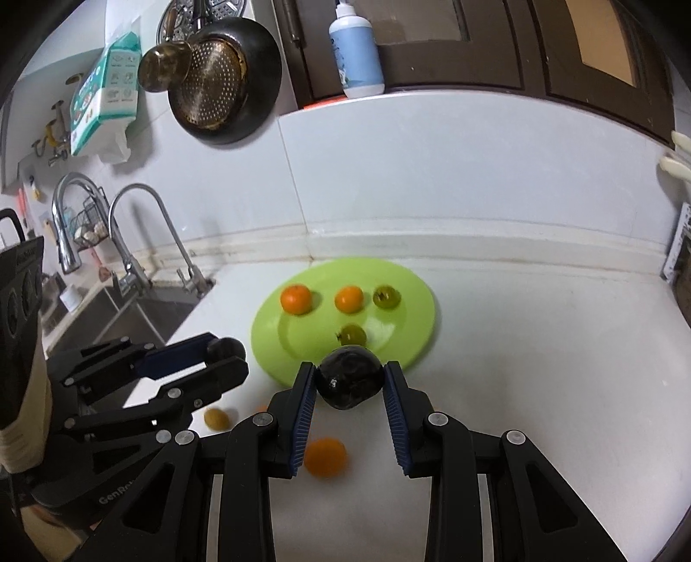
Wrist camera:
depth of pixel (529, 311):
269 millimeters
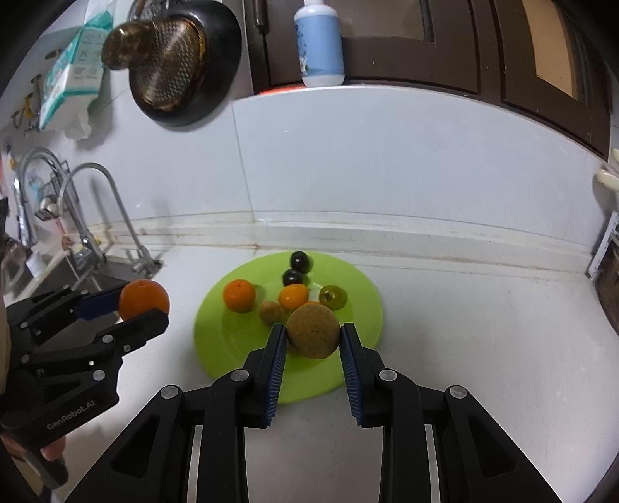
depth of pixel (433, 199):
296 millimeters
